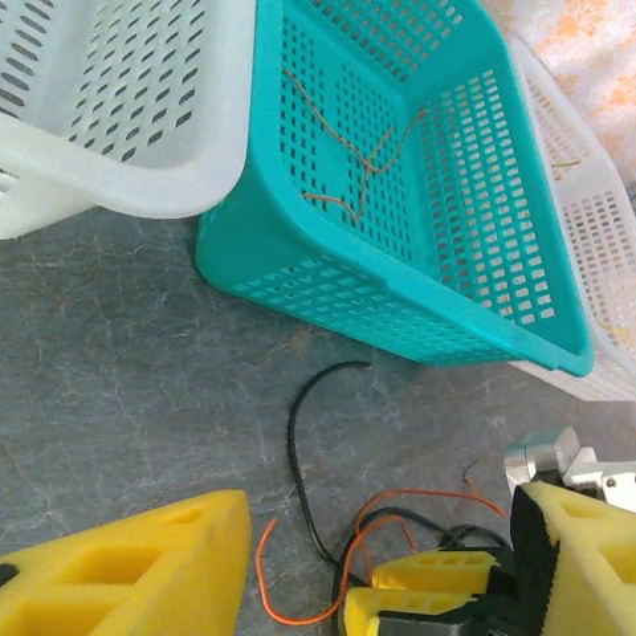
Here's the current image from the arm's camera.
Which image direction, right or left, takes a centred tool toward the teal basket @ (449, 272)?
right
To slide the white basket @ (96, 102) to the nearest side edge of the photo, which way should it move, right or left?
left
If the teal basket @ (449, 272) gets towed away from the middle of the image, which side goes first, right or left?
right
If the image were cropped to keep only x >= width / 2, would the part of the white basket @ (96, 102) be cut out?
yes
